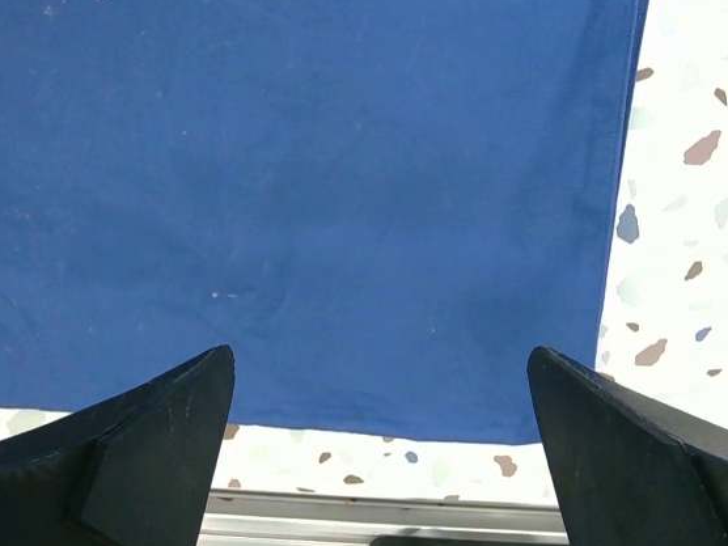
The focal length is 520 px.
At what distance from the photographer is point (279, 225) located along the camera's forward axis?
0.283 meters

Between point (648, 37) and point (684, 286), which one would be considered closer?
point (648, 37)

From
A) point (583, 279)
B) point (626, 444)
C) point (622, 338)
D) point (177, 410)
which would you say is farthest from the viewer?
point (622, 338)

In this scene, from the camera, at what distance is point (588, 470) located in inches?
4.02

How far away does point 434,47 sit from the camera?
0.256m

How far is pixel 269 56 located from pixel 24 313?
203 millimetres

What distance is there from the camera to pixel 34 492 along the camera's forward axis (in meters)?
0.066

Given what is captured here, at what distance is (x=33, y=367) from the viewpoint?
31.3 cm

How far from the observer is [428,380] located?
0.987 ft

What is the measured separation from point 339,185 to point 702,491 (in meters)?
0.231

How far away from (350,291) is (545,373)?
0.170 meters

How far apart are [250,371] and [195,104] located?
0.493 feet

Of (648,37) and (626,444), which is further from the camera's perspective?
(648,37)

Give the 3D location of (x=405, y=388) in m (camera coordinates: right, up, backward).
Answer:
(0.025, -0.069, -0.303)

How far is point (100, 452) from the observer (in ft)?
0.264

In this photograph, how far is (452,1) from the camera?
0.250m

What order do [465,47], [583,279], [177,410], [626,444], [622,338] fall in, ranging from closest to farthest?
[626,444] < [177,410] < [465,47] < [583,279] < [622,338]

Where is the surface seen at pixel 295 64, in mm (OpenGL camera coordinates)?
(-34, 103, -261)

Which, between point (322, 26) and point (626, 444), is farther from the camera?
point (322, 26)

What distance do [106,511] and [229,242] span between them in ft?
0.701

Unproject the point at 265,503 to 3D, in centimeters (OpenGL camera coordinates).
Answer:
(-6.7, -15.6, -34.3)

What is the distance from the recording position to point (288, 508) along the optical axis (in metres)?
0.343

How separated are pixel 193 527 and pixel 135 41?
23.5 centimetres
